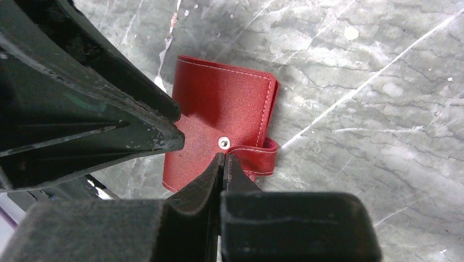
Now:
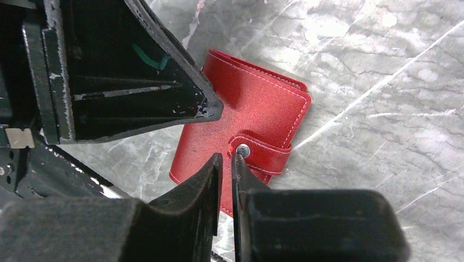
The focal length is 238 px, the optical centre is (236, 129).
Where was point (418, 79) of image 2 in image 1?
[383, 94]
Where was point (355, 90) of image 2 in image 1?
[320, 104]
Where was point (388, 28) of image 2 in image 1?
[350, 41]
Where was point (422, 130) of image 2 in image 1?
[389, 146]
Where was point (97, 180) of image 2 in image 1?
[92, 182]
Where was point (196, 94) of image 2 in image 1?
moved
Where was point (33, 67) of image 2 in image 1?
out of view
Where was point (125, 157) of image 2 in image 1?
hidden
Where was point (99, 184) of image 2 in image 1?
[95, 186]
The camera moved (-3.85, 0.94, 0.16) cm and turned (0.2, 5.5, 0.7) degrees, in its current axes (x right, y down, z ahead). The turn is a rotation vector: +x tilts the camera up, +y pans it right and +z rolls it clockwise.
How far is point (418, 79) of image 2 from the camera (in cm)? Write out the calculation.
Match in image 1: (383, 94)
Lens distortion: small
Without the rotation = (383, 94) rotated by (-0.2, -5.5, -0.7) degrees = (353, 95)
Shift in x = 353 - 418 = -65 px
Pixels from centre = 353 - 236 = 117 px
Depth = (focal length * move right - pixels from centre * move ahead) / shift = (238 * (-3.85) - 117 * 0.16) / (-65) = (-916.3 - 18.72) / (-65) = -935.02 / (-65) = 14.4 cm
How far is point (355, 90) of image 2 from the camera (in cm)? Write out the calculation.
Match in image 1: (320, 104)
Lens distortion: small
Without the rotation = (320, 104) rotated by (-0.2, -5.5, -0.7) degrees = (295, 105)
Shift in x = 295 - 355 = -60 px
Pixels from centre = 295 - 236 = 59 px
Depth = (focal length * move right - pixels from centre * move ahead) / shift = (238 * (-3.85) - 59 * 0.16) / (-60) = (-916.3 - 9.44) / (-60) = -925.74 / (-60) = 15.4 cm
